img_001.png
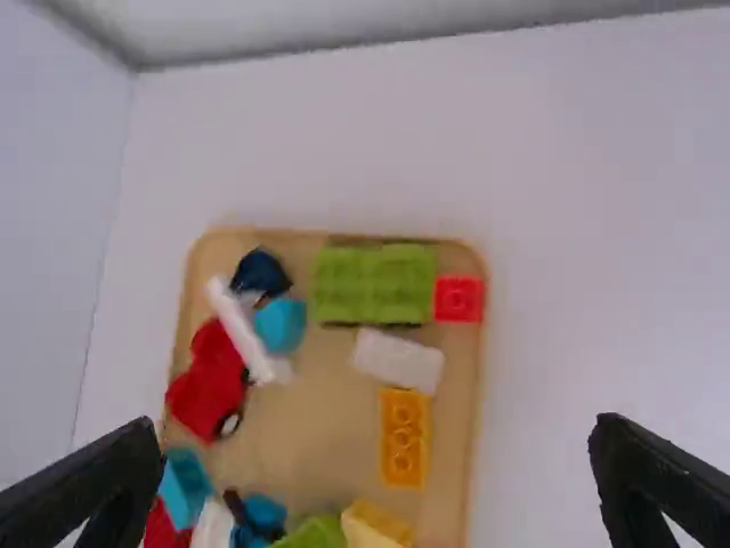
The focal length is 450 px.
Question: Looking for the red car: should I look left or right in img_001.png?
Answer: left

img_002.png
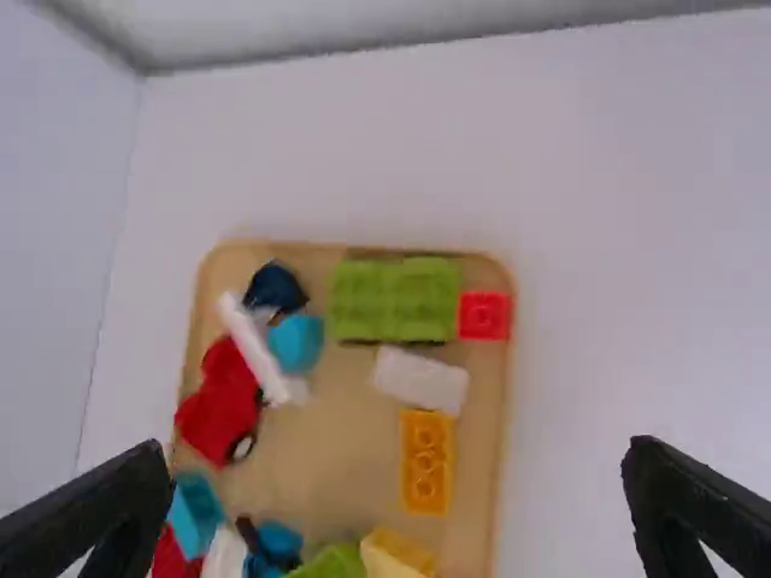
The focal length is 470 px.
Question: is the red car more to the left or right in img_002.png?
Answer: left

